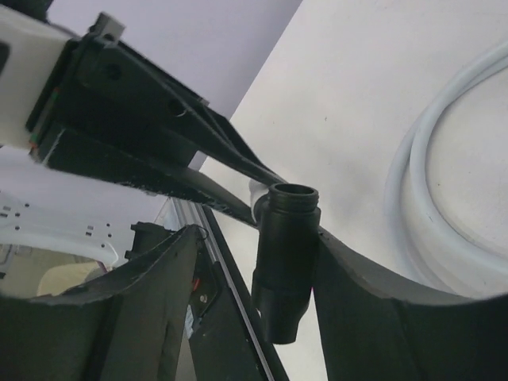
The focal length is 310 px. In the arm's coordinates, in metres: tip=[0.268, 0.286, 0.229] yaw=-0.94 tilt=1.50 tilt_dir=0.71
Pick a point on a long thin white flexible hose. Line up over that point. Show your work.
Long thin white flexible hose: pixel (482, 269)
Where the gripper would land: (442, 303)
Error right in the picture ≈ 0.038 m
Error up in the picture ≈ 0.020 m
Picture right, in the arm's axes = (cos(yaw), sin(yaw)) = (cos(-0.94), sin(-0.94)) = (0.590, -0.808)
Picture up, in the arm's axes = (-sin(yaw), cos(yaw)) = (0.808, 0.590)
Move = error right · picture right + error up · picture up = 0.038 · (0.590, -0.808) + 0.020 · (0.808, 0.590) = (0.039, -0.019) m
Target = tip + move = (0.268, 0.286) + (0.039, -0.019) = (0.307, 0.267) m
Distance to move = √(0.039² + (-0.019)²) = 0.043 m
Lined up before moving (within 0.02 m)? 0.043 ≥ 0.02, so no
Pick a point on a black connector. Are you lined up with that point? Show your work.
Black connector: pixel (288, 245)
Where the gripper would land: (442, 303)
Error right in the picture ≈ 0.024 m (measured parallel to the ground, though from here the point appears left of the landing spot)
Error up in the picture ≈ -0.016 m (measured parallel to the ground, though from here the point appears above the landing spot)
Picture right, in the arm's axes = (cos(yaw), sin(yaw)) = (cos(-0.94), sin(-0.94)) = (0.590, -0.808)
Picture up, in the arm's axes = (-sin(yaw), cos(yaw)) = (0.808, 0.590)
Move = error right · picture right + error up · picture up = 0.024 · (0.590, -0.808) + (-0.016) · (0.808, 0.590) = (0.001, -0.029) m
Target = tip + move = (0.268, 0.286) + (0.001, -0.029) = (0.269, 0.257) m
Distance to move = √(0.001² + (-0.029)²) = 0.029 m
Lined up (within 0.02 m)? 0.029 ≥ 0.02, so no
